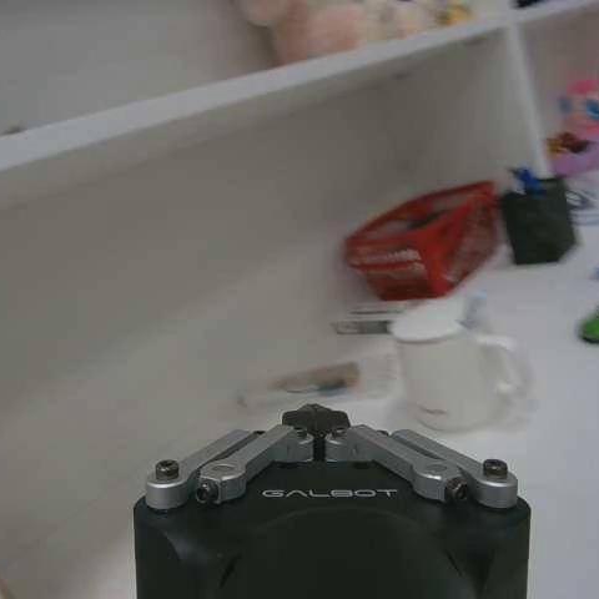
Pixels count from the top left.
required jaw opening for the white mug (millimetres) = 102
